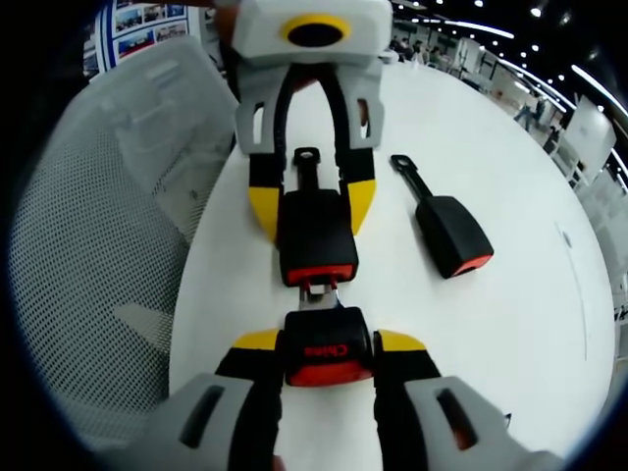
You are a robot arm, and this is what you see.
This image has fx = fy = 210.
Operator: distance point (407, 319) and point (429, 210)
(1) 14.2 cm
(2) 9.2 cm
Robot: 2
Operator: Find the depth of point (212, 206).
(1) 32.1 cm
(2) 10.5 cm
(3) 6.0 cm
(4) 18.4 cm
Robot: 4
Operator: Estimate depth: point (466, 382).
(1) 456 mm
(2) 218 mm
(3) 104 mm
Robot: 3
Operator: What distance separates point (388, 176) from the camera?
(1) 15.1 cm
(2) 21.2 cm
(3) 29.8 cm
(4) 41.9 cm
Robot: 2
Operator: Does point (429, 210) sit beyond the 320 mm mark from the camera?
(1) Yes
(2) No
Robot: 2
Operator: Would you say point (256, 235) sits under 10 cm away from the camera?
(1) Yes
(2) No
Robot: 2
